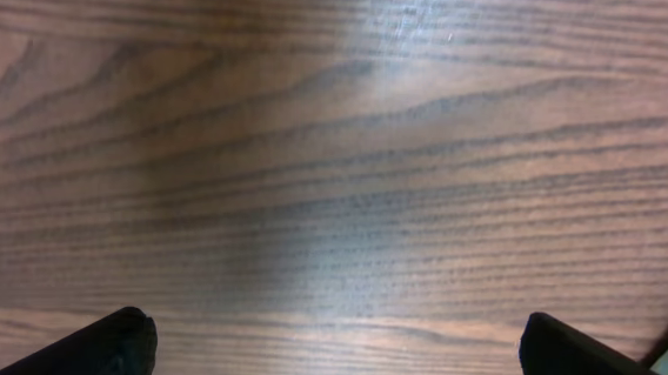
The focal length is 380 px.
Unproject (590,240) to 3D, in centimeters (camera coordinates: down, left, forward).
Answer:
(2.4, -11.8, 17.3)

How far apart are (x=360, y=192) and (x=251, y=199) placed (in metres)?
0.046

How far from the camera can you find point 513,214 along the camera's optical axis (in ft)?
0.547

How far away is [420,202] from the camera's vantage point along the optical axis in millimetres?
163

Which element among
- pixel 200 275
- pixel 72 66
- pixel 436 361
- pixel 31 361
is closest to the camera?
pixel 31 361

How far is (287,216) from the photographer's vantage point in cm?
16.4

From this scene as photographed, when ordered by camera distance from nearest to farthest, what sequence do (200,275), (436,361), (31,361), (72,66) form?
(31,361)
(72,66)
(200,275)
(436,361)

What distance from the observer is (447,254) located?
0.174 metres

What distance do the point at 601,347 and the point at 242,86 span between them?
0.130 meters

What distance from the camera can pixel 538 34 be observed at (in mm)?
138

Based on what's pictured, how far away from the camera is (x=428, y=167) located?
157mm

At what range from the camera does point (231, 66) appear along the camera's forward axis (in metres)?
0.140

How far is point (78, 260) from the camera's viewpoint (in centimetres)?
17.0

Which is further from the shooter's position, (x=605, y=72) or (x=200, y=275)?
(x=200, y=275)

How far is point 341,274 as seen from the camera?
0.580 ft

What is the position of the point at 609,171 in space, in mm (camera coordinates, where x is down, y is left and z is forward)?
(-7, -116, 159)

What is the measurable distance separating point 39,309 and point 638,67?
27.8 cm

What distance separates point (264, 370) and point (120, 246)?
3.81 inches

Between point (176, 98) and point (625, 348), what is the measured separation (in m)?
0.252

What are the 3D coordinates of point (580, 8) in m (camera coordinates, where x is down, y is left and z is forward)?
(-0.063, -0.087, 0.135)

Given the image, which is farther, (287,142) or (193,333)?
(193,333)

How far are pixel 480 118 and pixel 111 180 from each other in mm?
150

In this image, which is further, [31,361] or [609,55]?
[609,55]
